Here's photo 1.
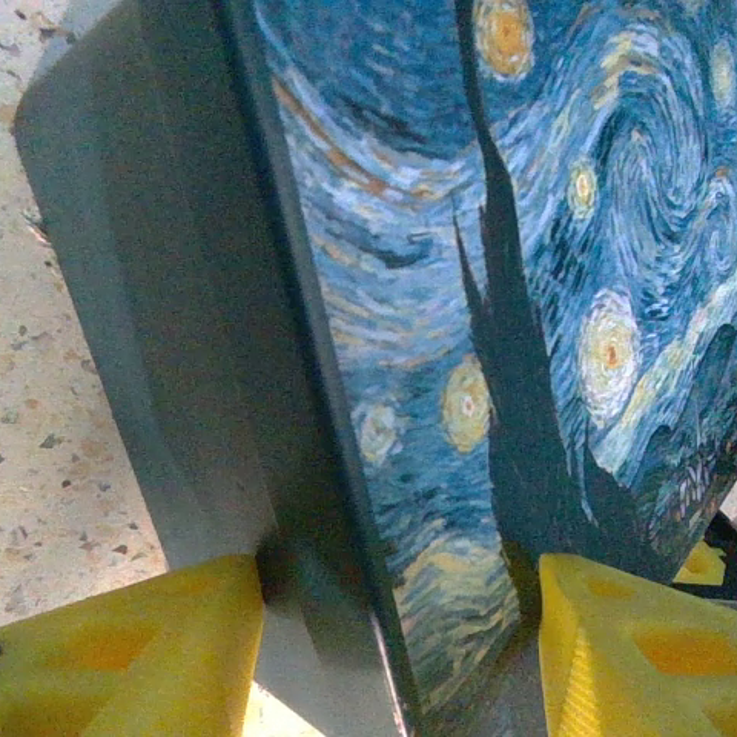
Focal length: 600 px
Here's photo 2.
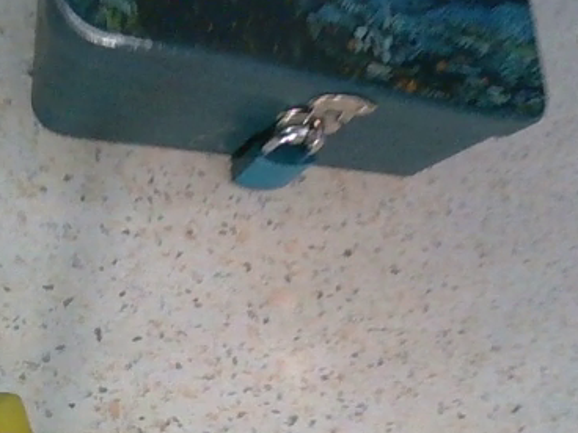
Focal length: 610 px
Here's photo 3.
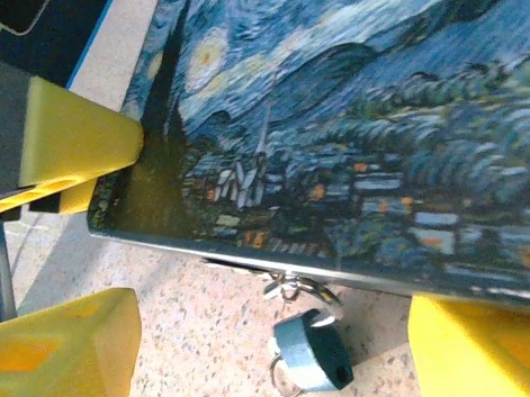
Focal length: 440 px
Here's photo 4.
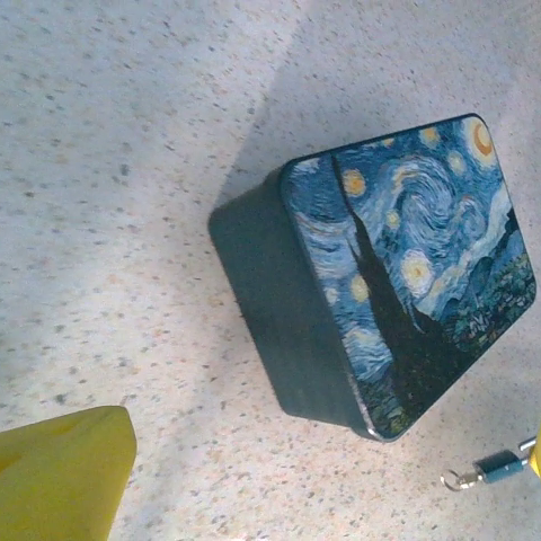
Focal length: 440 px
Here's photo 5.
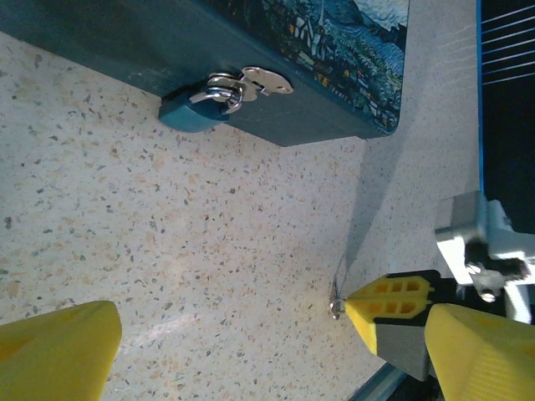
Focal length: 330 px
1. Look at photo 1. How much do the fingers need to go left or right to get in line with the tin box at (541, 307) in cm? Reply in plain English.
The side-to-side move that centers the gripper on the tin box at (541, 307) is 2.0 centimetres right.
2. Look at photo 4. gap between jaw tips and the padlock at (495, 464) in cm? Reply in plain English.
Measured at the fingertips, my distance to the padlock at (495, 464) is 22.6 centimetres.
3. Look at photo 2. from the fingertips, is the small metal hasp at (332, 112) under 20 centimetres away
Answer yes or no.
Yes.
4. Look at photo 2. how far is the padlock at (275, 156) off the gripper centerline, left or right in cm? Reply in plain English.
The horizontal offset in the image from the tool tip to the padlock at (275, 156) is 1.9 centimetres left.
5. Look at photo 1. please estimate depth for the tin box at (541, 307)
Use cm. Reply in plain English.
The picture puts the tin box at (541, 307) at a depth of 8.3 centimetres.
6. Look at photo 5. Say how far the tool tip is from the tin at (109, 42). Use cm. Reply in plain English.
The tin at (109, 42) lies roughly 10.6 centimetres from the fingertips.
